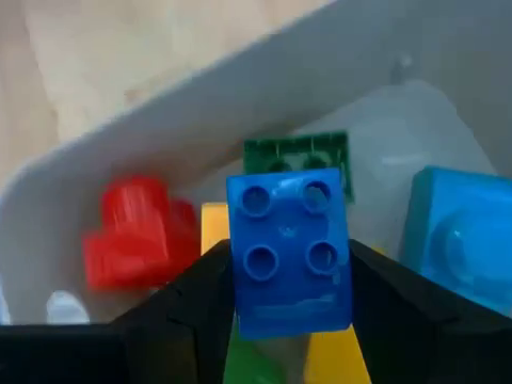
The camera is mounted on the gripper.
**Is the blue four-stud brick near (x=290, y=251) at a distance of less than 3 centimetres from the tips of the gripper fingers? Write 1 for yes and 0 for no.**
1

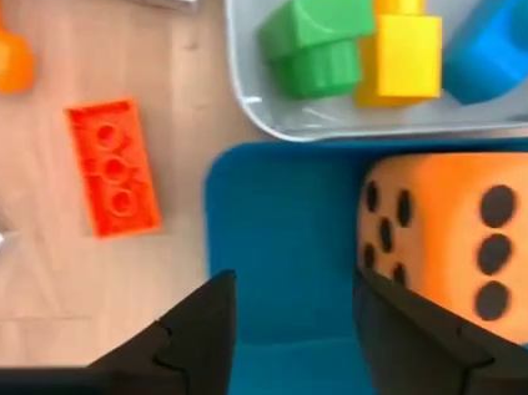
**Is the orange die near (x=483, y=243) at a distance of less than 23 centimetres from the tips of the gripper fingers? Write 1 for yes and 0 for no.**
1

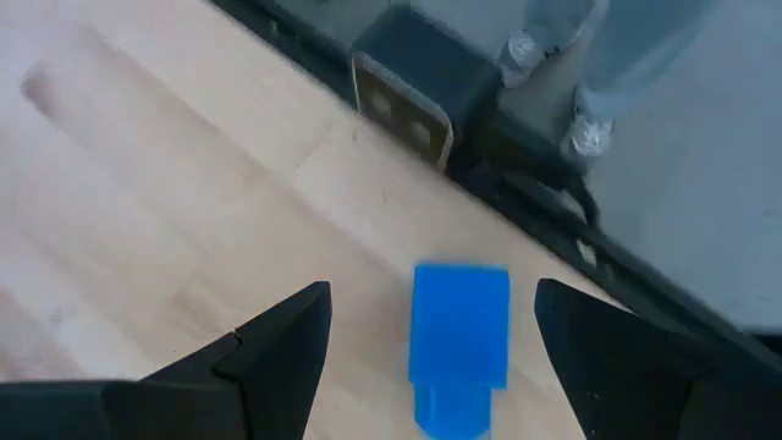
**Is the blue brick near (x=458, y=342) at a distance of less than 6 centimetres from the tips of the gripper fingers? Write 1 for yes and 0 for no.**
1

